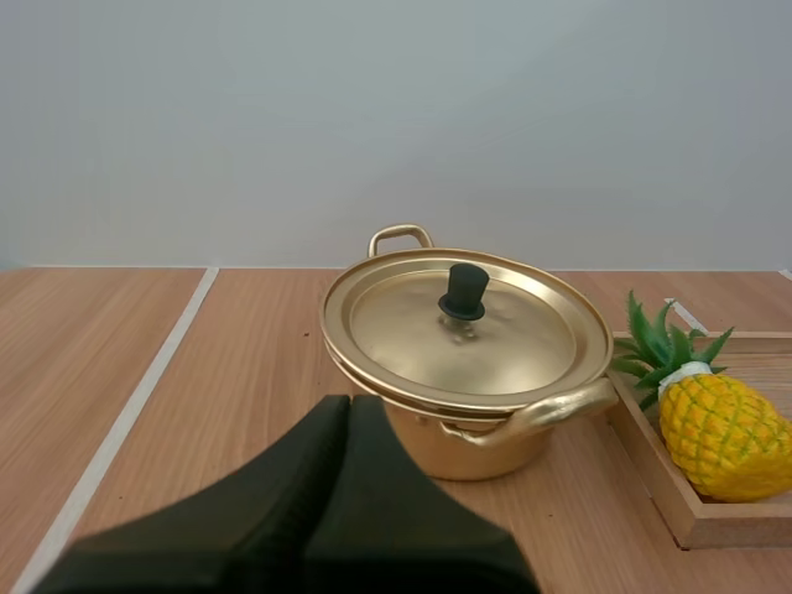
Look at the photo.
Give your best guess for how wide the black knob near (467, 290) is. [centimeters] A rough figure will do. roughly 2 cm
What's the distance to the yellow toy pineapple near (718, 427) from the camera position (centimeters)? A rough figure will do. It's 24 cm away.
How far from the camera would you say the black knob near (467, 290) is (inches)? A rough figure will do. 11 in from the camera.
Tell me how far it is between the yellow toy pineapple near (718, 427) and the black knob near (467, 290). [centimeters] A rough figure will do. About 14 cm apart.
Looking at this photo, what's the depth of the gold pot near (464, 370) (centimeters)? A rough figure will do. 25 cm from the camera.
